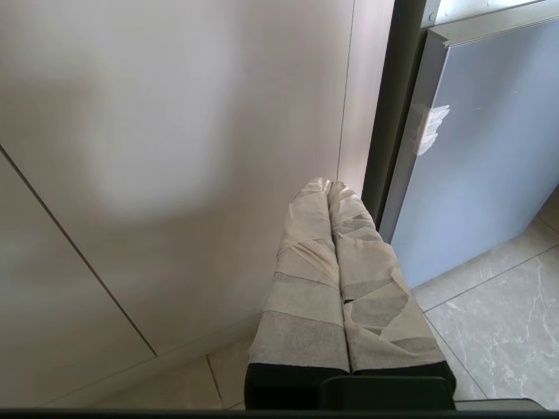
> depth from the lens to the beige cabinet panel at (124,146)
52.4 cm
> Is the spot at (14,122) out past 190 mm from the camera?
yes
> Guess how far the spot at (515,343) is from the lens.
106.4 cm
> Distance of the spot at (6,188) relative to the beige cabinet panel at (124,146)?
14.8 cm
